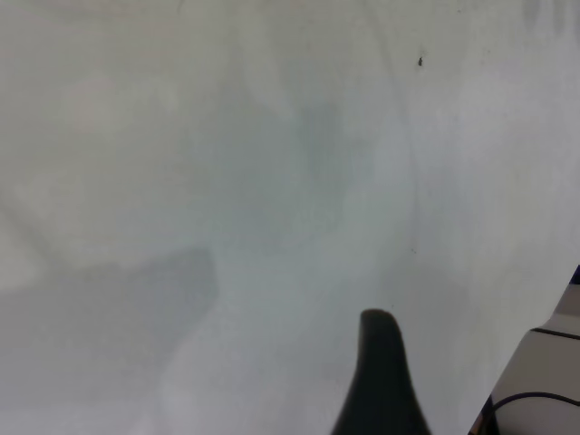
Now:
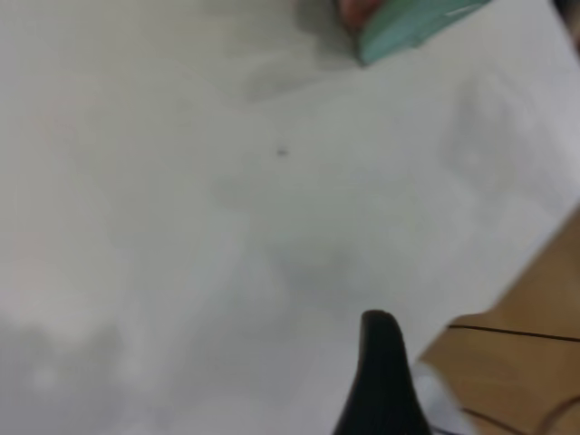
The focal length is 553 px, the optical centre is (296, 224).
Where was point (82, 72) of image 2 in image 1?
out of view
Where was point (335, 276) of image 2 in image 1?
[442, 275]
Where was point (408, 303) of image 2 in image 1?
[497, 314]
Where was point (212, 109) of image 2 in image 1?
out of view
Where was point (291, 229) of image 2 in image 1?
[409, 194]
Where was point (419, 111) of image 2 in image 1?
[543, 37]
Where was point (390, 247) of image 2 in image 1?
[494, 234]
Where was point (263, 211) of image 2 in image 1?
[383, 158]
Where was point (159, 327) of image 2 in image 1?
[216, 374]
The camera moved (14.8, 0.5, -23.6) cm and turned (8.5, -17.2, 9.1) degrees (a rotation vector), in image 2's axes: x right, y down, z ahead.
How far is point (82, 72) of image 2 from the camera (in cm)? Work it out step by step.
In image 1: out of view, so can't triangulate
Estimated depth ≈ 42.4 cm
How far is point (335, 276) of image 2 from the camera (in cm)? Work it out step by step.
In image 1: (442, 275)
Lens distortion: small
With the camera's turn undone = (442, 275) rotated by (-8.5, 17.2, -9.1) degrees = (662, 331)
Parallax in x = 662 − 335 = 327 px
Pixels from centre = 662 − 296 = 366 px
Depth = (focal length × move right − pixels from centre × move ahead) ÷ parallax = (553 × 14.8 − 366 × (-23.6)) ÷ 327 = (8184.4 − (-8637.6)) ÷ 327 = 16822 ÷ 327 = 51.4 cm
